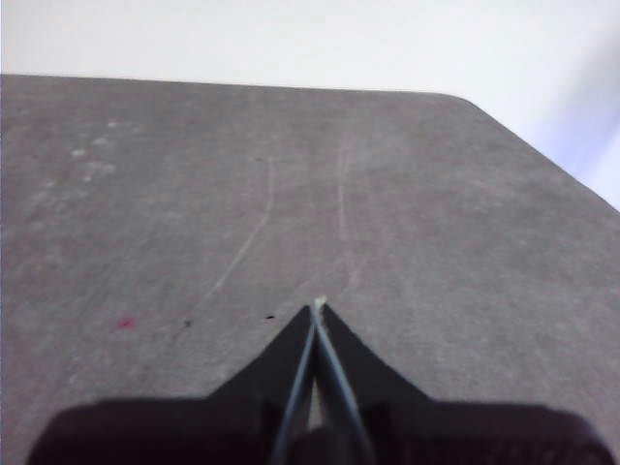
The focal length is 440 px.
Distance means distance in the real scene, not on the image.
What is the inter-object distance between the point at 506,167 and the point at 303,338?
1.652 feet

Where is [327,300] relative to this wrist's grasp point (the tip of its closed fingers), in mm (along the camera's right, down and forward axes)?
(7, 24, 176)

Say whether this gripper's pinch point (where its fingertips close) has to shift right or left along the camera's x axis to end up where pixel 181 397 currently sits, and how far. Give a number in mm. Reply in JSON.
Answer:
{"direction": "left", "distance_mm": 73}

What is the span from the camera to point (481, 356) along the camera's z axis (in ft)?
0.93

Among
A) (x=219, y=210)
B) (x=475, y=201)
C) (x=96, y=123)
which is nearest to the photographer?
(x=219, y=210)

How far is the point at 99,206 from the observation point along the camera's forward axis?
1.243 ft

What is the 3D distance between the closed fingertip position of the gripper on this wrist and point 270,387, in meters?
0.05

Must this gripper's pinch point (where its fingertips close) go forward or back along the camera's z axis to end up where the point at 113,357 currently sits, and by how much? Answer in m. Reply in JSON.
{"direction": "forward", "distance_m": 0.119}

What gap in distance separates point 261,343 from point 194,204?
0.17 m

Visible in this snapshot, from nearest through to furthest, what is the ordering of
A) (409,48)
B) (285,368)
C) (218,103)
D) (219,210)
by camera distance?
(285,368) < (219,210) < (218,103) < (409,48)

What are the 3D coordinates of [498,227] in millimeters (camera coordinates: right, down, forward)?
(172, -4, 417)

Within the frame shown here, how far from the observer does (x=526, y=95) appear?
77.9 cm

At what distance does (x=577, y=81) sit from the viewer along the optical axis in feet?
2.56

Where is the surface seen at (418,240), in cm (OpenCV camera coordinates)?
(8.8, 0.8, 38.4)

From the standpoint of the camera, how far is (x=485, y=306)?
32.2 centimetres

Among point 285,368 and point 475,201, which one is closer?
point 285,368

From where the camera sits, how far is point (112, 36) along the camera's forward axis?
64.1cm

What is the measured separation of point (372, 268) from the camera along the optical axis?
1.132ft

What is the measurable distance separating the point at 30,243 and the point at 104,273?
0.07 metres

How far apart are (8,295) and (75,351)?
0.237 ft

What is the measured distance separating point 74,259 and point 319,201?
213 millimetres

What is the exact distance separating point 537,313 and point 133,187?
0.36m

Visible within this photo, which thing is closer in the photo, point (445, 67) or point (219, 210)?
point (219, 210)

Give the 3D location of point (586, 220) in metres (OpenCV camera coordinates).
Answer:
(0.271, -0.011, 0.444)

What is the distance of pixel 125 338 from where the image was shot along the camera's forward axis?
0.27 m

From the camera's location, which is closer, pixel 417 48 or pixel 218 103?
pixel 218 103

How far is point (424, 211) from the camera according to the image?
42.8 cm
